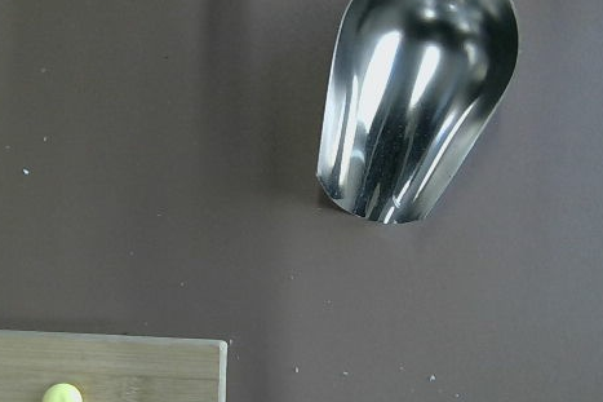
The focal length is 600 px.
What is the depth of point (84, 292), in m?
0.367
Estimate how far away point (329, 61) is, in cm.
36.4
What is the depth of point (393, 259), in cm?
36.0
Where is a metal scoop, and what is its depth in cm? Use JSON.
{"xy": [429, 34], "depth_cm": 33.2}
